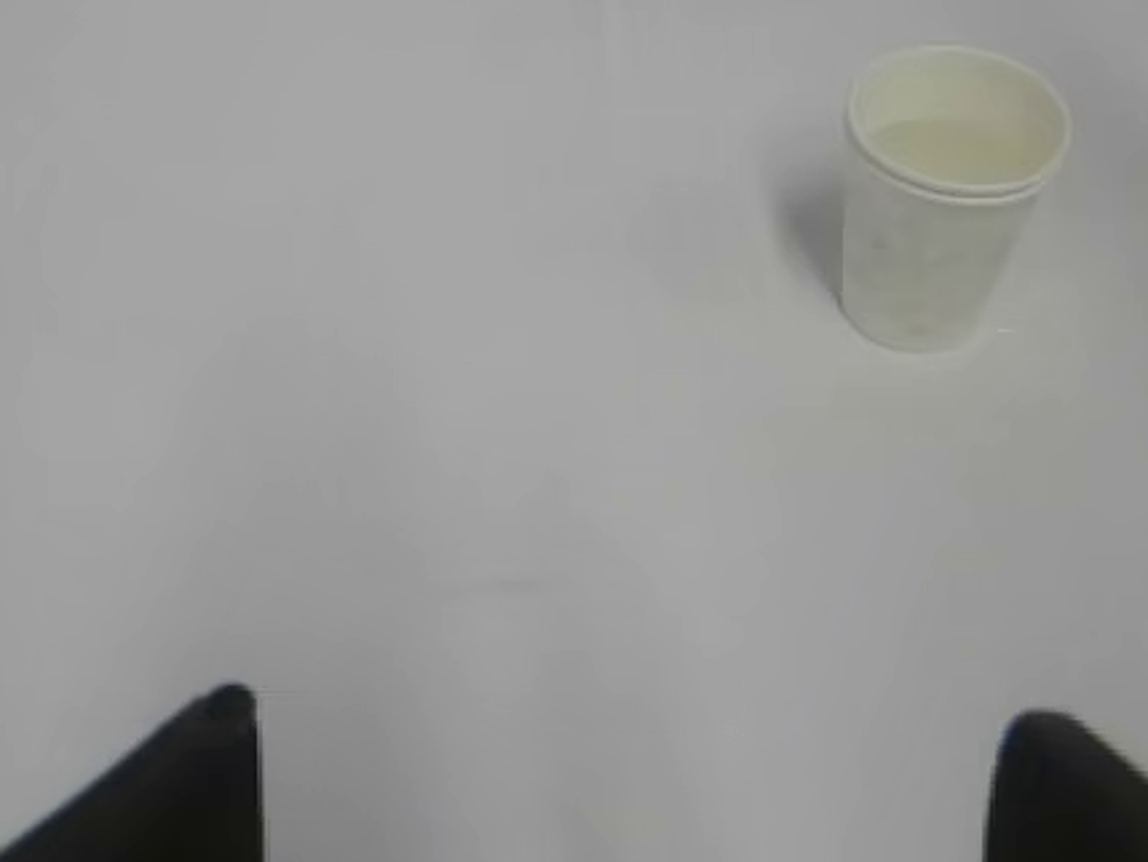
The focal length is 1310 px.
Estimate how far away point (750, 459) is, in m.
0.440
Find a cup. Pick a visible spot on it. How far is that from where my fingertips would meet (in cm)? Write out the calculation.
Where the fingertips would meet: pixel (644, 781), depth ~ 12.0 cm
Cup: pixel (962, 135), depth ~ 43.8 cm
Forward = object depth - fingertip depth = 43.8 - 12.0 = 31.8 cm
Right of the fingertips ~ 11.1 cm
Down from the fingertips ~ -12.9 cm
Total distance = sqrt(forward**2 + right**2 + down**2) = sqrt(31.8**2 + 11.1**2 + (-12.9)**2) = 36.1 cm
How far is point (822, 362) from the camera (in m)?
0.467
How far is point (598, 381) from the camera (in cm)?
46.3
